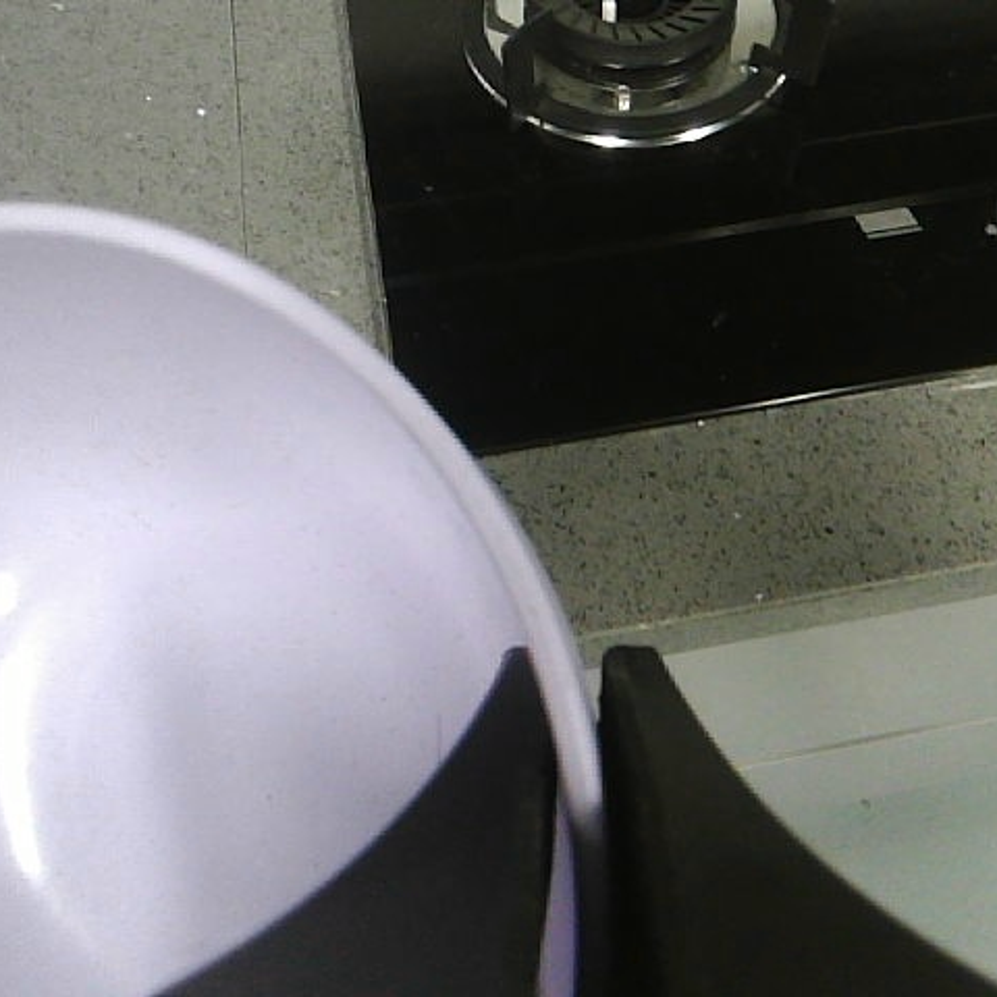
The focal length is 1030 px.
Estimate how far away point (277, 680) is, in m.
0.15
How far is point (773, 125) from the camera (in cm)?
51.0
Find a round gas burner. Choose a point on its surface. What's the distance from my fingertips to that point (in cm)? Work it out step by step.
Where the fingertips would meet: pixel (590, 726), depth ≈ 12.0 cm
Round gas burner: pixel (607, 73), depth ≈ 50.5 cm
Ahead = object depth - fingertip depth = 50.5 - 12.0 = 38.5 cm
Right of the fingertips ≈ 0.9 cm
Down from the fingertips ≈ -22.4 cm
Straight-line distance = sqrt(ahead^2 + right^2 + down^2) = sqrt(38.5^2 + 0.9^2 + (-22.4)^2) = 44.6 cm
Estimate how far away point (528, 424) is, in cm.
42.9
